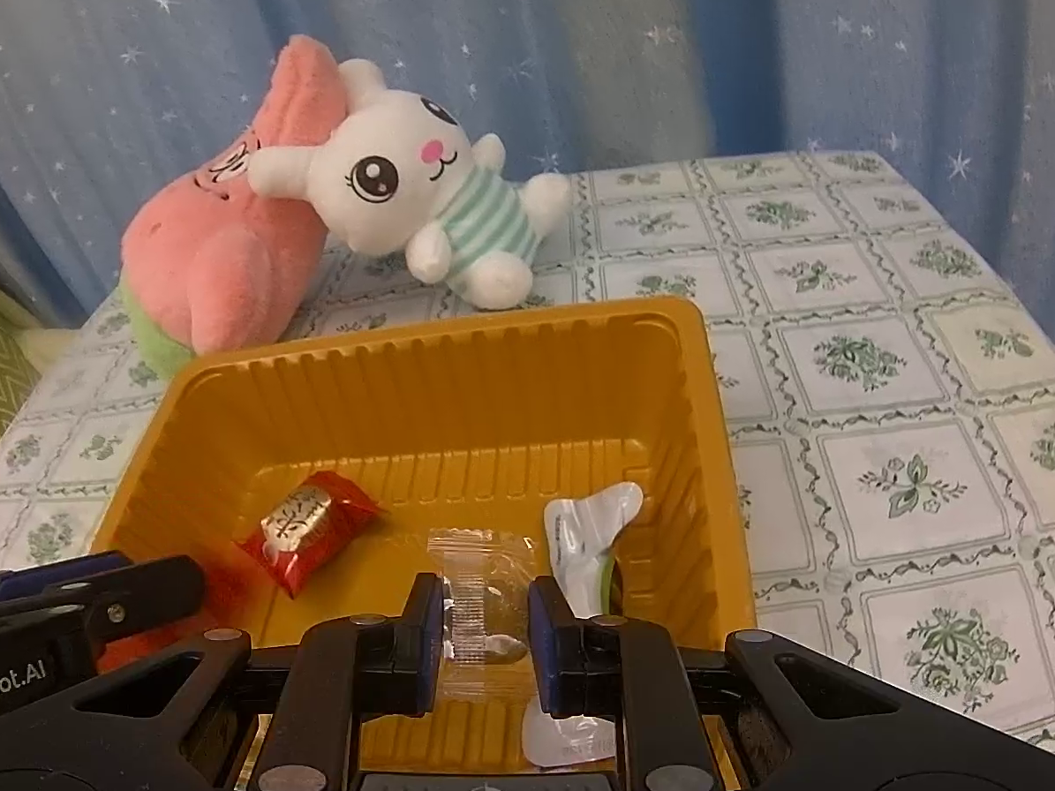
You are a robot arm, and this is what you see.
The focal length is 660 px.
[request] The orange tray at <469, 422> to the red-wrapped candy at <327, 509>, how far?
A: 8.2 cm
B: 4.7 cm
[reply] A
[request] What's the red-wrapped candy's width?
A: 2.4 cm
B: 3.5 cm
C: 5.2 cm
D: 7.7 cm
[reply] B
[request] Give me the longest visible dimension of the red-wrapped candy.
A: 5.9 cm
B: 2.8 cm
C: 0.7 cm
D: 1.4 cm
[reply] A
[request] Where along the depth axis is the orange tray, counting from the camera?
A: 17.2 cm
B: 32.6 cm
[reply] B
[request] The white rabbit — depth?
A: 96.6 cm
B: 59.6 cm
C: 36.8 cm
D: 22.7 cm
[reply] C
